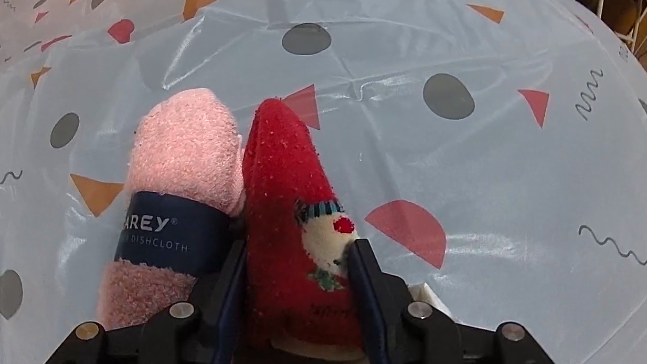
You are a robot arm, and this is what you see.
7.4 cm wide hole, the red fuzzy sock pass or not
yep

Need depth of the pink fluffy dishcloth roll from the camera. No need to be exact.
12 cm

